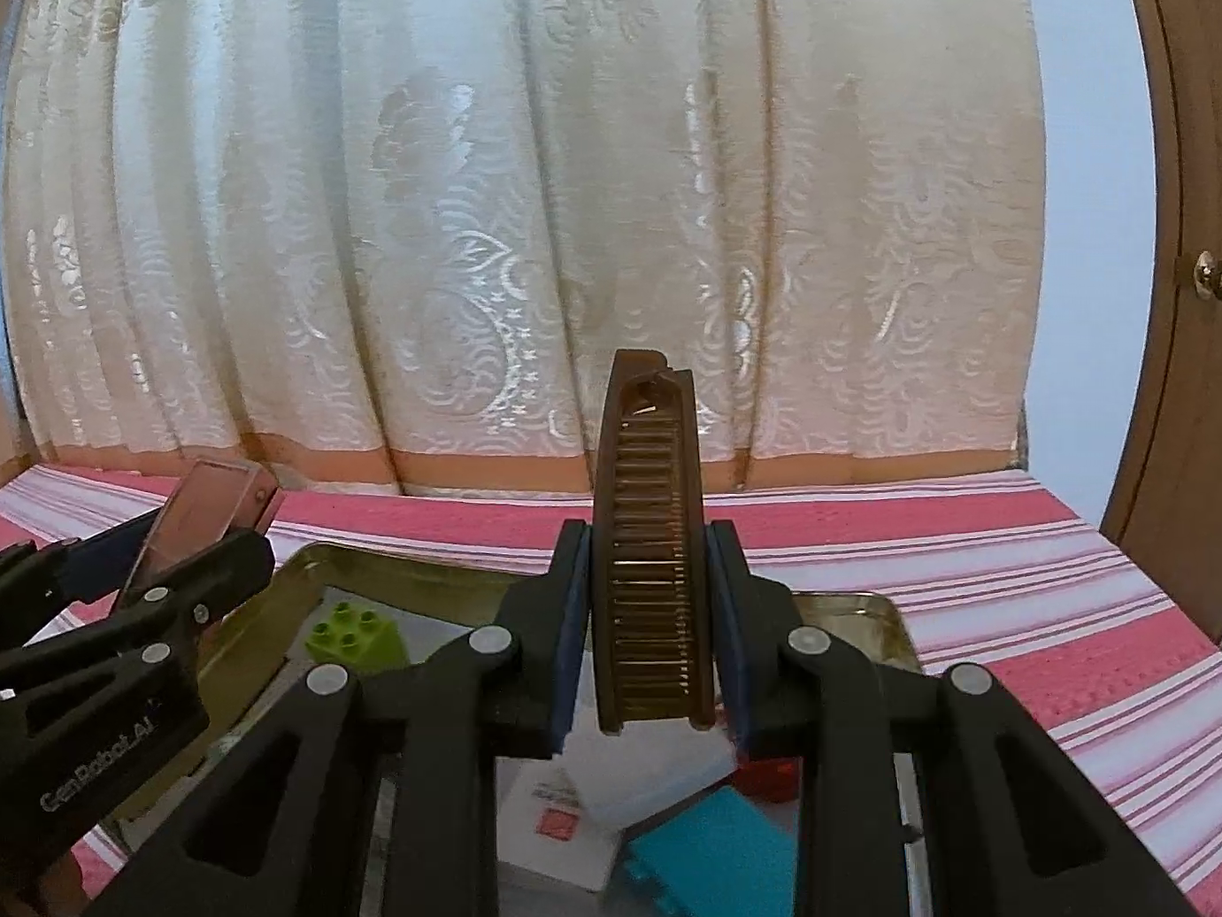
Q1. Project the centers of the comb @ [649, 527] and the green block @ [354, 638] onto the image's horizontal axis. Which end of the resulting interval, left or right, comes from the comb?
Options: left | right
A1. right

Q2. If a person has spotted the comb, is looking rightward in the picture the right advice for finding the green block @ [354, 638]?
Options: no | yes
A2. no

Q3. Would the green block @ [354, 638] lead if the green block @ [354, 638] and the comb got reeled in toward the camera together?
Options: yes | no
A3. no

